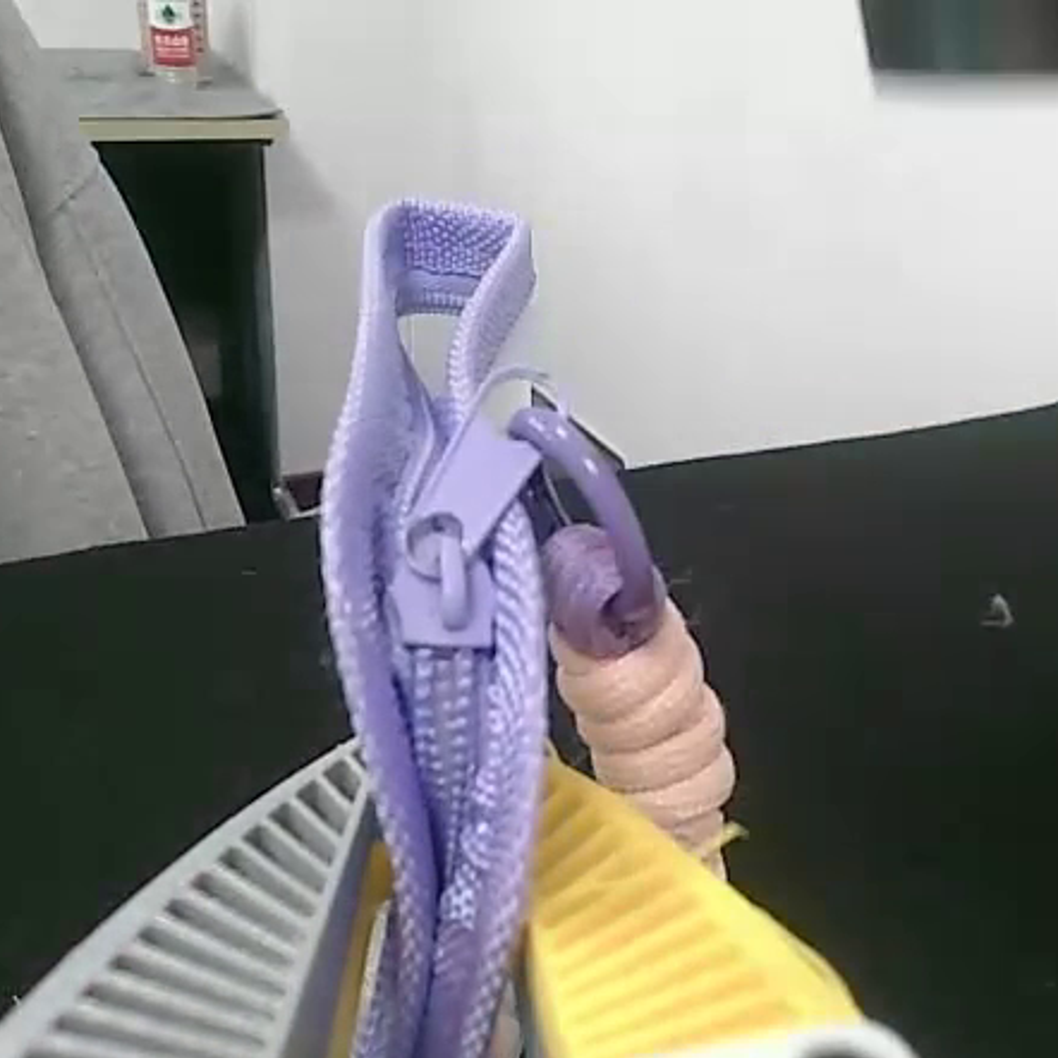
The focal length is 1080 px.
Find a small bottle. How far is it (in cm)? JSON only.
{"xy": [178, 41], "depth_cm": 156.0}
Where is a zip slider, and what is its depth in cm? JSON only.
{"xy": [444, 580], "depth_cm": 10.9}
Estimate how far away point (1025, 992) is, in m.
0.306
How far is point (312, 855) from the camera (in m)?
0.108
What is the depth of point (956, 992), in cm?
30.4
